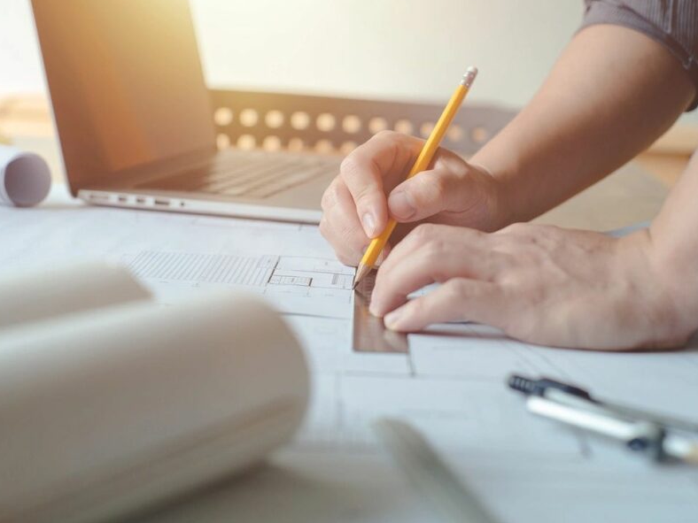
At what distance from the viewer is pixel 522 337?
0.50 metres

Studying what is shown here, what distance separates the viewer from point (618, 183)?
1.14 m

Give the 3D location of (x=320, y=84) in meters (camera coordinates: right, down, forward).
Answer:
(-0.09, -0.54, 2.36)

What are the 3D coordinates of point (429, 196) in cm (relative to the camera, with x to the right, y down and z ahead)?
(7, -5, 63)

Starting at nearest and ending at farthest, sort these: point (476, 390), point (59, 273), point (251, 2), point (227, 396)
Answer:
point (227, 396)
point (59, 273)
point (476, 390)
point (251, 2)

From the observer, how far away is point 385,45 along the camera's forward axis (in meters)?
2.31

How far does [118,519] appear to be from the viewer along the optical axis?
0.28 meters

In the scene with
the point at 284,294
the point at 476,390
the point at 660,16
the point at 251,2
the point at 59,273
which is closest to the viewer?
the point at 59,273

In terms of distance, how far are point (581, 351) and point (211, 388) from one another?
11.5 inches

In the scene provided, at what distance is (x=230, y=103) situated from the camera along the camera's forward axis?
1211 millimetres

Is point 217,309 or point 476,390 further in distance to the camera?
point 476,390

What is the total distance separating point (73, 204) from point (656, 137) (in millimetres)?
636

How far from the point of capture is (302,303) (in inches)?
22.4

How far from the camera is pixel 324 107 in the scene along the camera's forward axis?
119cm

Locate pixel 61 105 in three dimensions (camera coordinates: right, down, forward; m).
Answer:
(-0.30, -0.16, 0.82)

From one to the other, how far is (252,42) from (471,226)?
5.83 ft

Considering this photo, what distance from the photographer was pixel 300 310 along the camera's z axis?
1.82ft

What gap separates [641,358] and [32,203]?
0.64 meters

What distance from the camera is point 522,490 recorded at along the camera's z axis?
1.08 ft

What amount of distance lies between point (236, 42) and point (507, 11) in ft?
2.66

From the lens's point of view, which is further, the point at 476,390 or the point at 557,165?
the point at 557,165

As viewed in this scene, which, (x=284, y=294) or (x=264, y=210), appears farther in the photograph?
(x=264, y=210)

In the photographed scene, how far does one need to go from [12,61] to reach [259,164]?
5.09 ft
